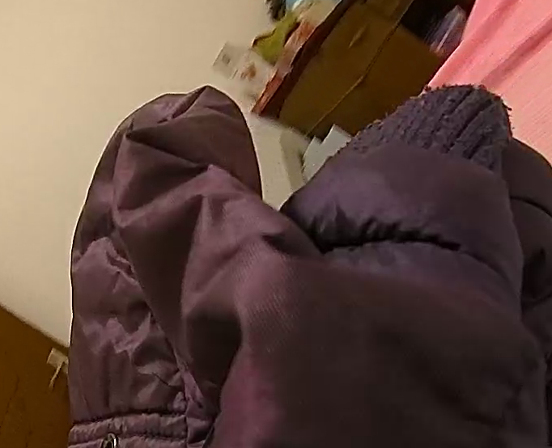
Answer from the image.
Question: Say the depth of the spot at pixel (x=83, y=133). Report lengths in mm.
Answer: 1737

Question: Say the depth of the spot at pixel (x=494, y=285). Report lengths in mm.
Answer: 78

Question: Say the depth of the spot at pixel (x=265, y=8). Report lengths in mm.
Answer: 1992

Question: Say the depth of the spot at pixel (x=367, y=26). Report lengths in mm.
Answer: 1495

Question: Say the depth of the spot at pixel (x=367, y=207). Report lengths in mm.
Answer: 89

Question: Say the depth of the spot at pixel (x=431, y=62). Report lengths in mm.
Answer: 1528

